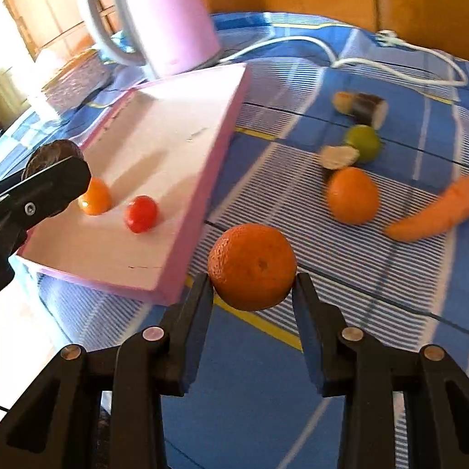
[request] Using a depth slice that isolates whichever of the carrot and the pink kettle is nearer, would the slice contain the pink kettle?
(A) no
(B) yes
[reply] (A)
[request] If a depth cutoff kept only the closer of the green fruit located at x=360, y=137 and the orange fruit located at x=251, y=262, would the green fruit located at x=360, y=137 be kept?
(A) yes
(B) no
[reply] (B)
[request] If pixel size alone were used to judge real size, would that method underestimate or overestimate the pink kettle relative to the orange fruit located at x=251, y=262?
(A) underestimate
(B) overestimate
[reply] (A)
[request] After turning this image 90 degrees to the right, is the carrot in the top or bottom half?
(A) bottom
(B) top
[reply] (A)
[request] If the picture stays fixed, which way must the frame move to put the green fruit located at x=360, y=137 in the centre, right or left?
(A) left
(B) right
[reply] (B)
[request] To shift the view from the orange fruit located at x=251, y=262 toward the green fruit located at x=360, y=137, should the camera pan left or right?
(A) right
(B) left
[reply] (A)
